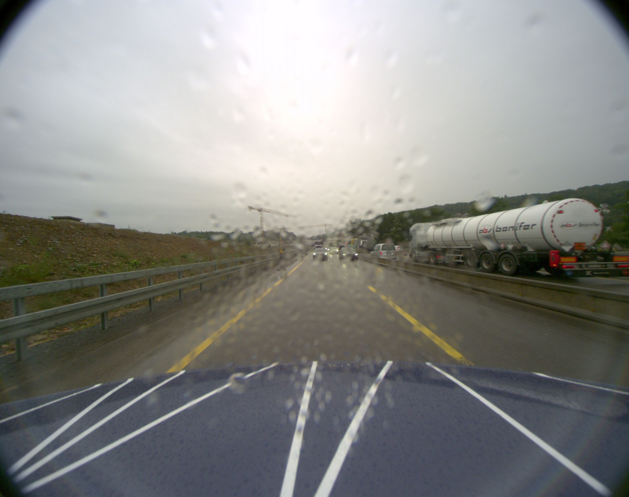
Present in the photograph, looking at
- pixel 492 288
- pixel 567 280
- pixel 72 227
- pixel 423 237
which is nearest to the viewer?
pixel 492 288

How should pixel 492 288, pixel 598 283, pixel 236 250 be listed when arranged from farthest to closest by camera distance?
pixel 236 250 > pixel 598 283 > pixel 492 288

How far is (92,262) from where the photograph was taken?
11070 millimetres

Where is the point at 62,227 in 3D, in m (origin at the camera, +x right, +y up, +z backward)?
(-13.92, 1.26, -12.14)

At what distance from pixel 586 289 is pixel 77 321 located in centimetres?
1413

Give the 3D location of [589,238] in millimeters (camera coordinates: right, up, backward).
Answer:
(9944, 451, -8022)

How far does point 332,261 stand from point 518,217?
16551 mm

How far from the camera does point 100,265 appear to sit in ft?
36.9

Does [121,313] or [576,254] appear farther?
[576,254]

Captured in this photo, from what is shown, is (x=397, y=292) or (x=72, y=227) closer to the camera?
(x=397, y=292)

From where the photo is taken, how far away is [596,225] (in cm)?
794

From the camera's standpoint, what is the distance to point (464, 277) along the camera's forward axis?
307 inches

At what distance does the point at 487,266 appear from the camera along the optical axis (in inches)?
473

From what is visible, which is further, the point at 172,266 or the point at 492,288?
the point at 172,266

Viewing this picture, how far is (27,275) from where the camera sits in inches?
321

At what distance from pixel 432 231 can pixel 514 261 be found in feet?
26.6

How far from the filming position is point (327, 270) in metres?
15.7

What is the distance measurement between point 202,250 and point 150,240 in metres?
5.32

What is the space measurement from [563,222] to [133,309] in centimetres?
1407

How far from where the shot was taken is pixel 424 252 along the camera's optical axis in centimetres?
1965

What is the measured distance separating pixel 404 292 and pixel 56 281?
44.5ft

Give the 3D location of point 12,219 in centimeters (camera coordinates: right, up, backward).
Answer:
(-1423, 148, -1035)

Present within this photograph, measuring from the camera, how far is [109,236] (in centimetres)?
1435
